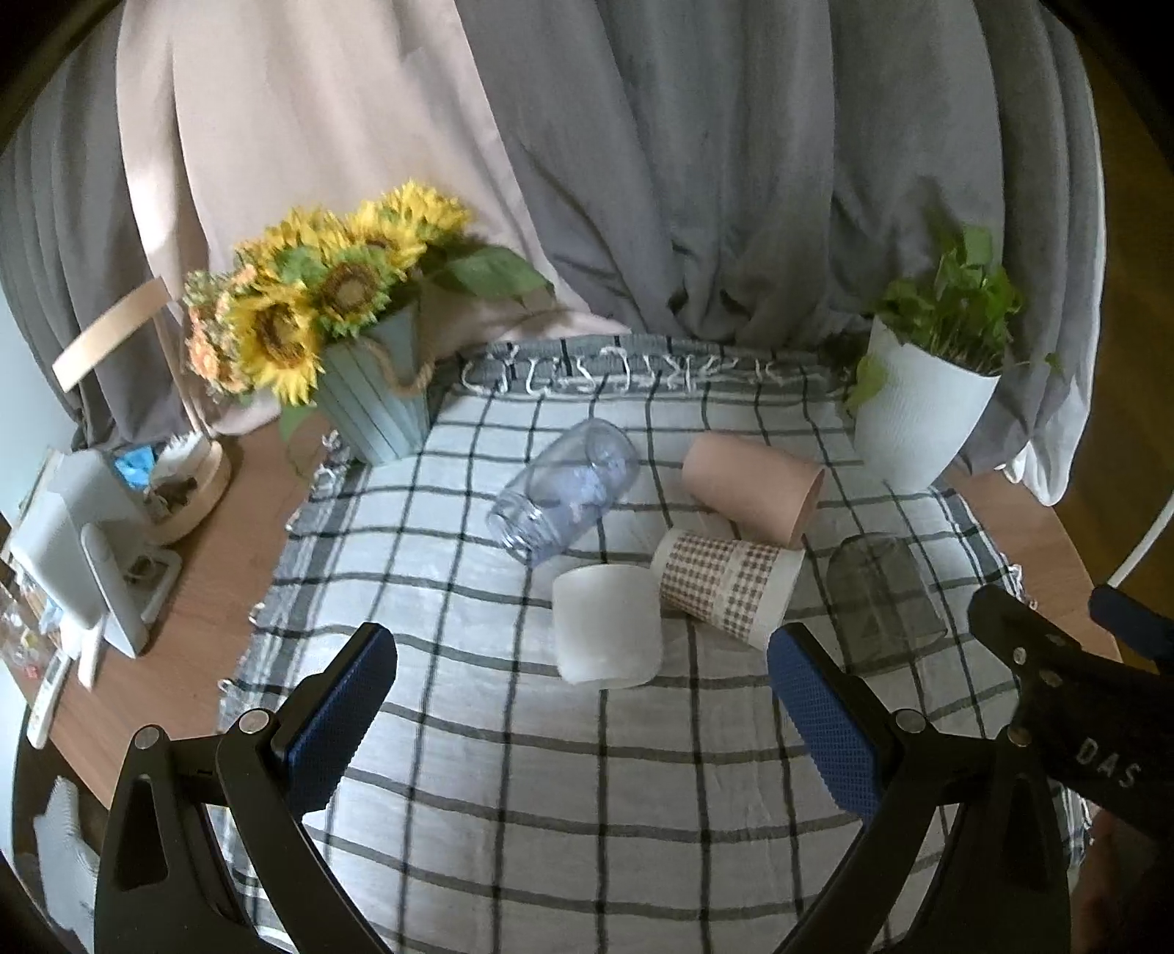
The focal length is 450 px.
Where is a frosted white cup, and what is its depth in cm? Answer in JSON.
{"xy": [609, 643], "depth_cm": 23.9}
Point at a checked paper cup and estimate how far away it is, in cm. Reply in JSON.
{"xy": [735, 584], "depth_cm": 25.7}
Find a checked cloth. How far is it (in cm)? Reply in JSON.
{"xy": [511, 809], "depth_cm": 22.0}
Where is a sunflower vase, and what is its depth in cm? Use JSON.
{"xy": [385, 425], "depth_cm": 41.3}
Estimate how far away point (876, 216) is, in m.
0.33
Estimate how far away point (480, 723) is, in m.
0.26
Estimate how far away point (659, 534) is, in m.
0.36
